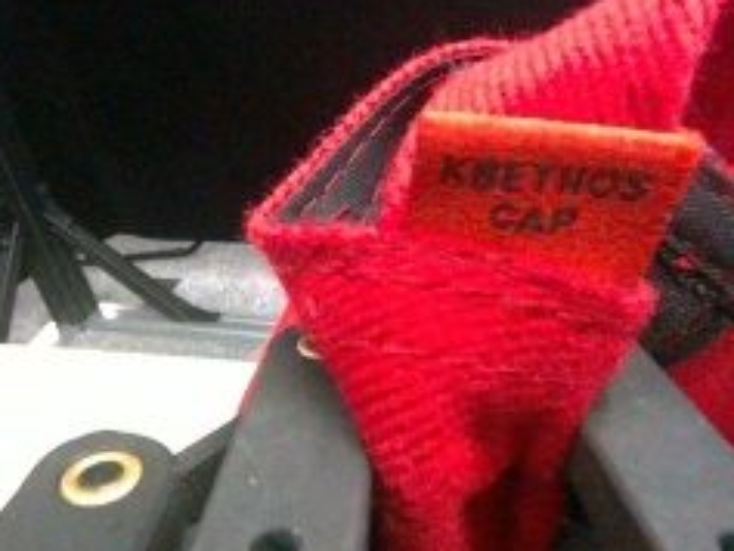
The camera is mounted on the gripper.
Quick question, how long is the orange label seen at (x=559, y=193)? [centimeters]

around 2.4 centimeters

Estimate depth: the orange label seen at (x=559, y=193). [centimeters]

around 6.3 centimeters

